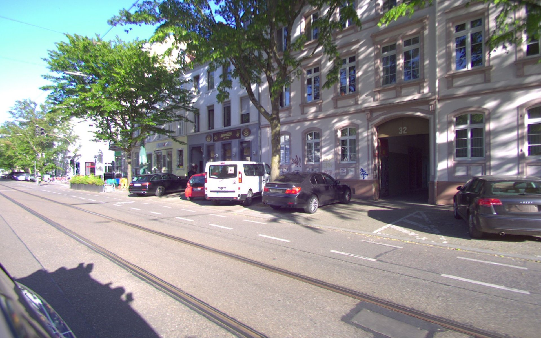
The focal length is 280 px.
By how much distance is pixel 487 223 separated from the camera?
591 cm

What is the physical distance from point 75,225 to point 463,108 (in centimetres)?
1452

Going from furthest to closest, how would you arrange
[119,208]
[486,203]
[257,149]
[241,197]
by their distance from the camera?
[257,149]
[119,208]
[241,197]
[486,203]

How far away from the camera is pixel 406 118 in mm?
13385

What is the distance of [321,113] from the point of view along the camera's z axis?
15.9 meters

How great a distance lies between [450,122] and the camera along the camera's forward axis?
38.3ft

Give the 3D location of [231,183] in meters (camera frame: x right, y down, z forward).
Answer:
(-1.45, 0.62, 11.83)

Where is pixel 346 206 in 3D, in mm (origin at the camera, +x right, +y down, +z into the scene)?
(3522, 1643, 12361)

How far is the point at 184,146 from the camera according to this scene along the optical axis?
21.8 metres

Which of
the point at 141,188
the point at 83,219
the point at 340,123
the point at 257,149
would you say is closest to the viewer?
the point at 83,219

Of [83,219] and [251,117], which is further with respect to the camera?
[251,117]

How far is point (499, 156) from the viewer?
10595 mm

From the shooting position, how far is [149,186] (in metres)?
17.5

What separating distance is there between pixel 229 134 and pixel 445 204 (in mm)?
14678

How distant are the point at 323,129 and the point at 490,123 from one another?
24.2ft

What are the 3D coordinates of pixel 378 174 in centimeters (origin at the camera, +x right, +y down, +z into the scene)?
(571, 33, 1430)

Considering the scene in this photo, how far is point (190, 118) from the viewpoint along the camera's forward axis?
83.2ft

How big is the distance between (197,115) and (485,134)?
58.9 ft

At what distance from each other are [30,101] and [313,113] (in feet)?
174

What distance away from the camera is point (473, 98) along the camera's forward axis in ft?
36.5

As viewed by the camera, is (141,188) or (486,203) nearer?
(486,203)

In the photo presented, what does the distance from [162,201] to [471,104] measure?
15527 millimetres

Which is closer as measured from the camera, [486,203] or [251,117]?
[486,203]
